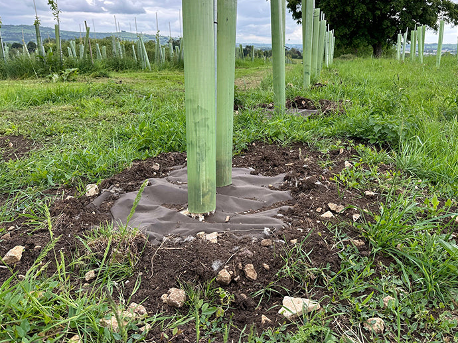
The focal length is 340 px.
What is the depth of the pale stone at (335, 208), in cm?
173.8
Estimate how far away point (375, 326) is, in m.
1.15
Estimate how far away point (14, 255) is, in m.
1.42
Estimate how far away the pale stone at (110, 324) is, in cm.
110.0
